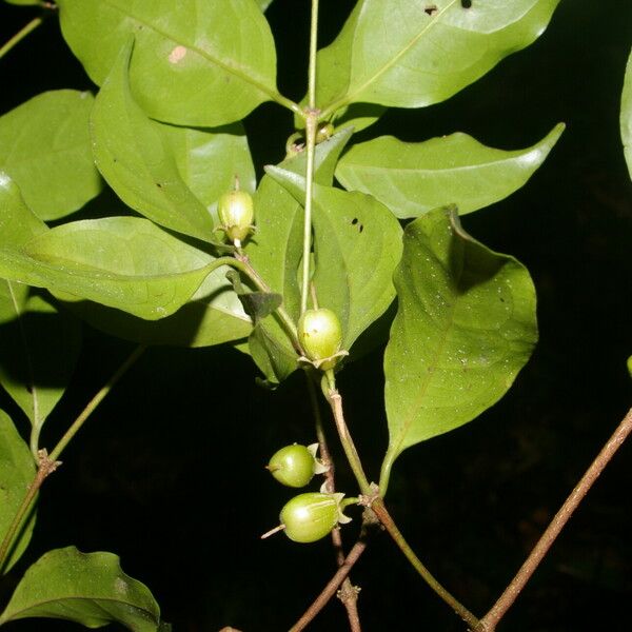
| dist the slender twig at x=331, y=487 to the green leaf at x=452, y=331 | 51 mm |
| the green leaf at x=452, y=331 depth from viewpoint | 228 mm |
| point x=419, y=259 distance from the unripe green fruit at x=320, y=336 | 30 mm |
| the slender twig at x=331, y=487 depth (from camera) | 255 mm |
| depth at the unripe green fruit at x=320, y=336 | 234 mm |
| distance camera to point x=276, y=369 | 240 mm |
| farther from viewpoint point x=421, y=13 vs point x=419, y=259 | Point x=421, y=13 |
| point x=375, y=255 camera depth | 245 mm |
